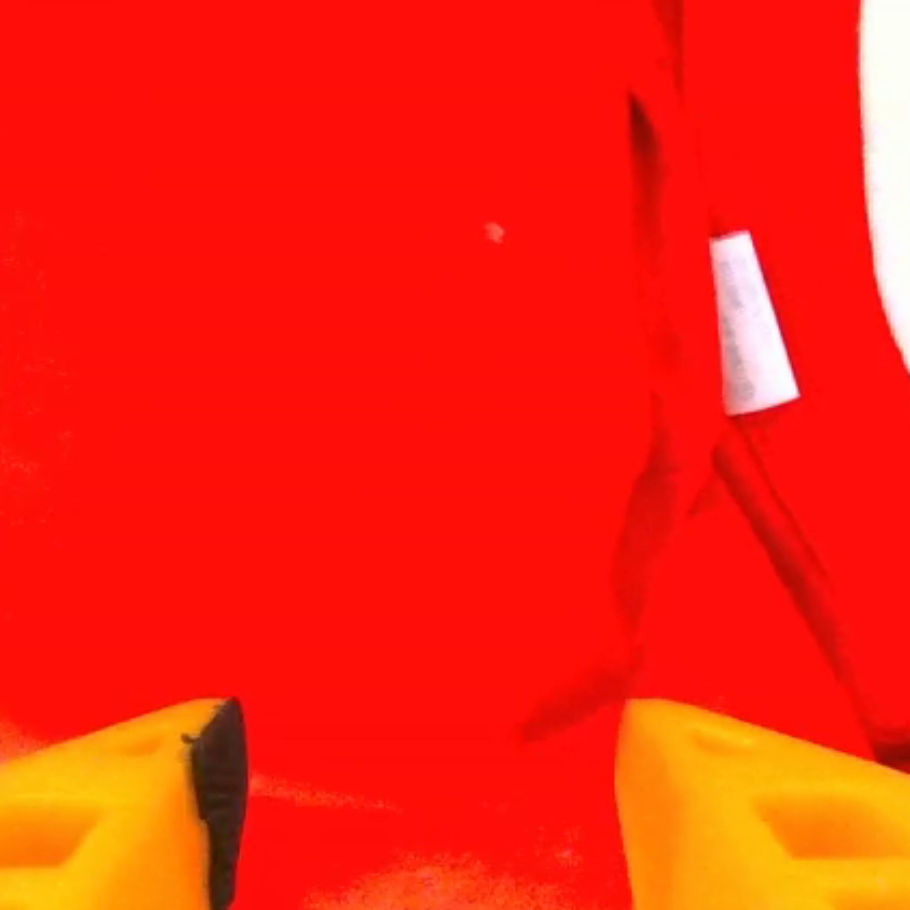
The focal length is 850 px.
If the gripper must move away from the white label near [757, 380], should it shift left or right in this view?

left

If the white label near [757, 380] were pushed directly away from the centre of the photo, which way would it move in the image, left or right?

right

